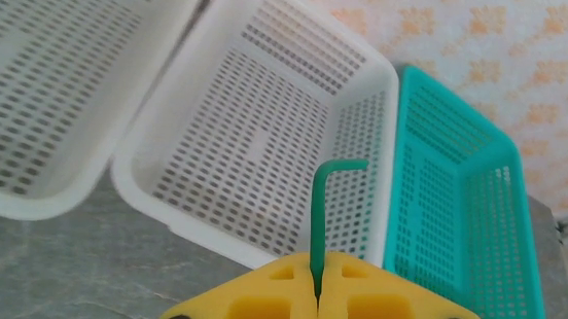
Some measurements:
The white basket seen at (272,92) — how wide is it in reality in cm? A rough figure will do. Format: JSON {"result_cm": 26}
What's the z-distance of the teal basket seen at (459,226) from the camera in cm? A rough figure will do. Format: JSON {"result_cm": 65}
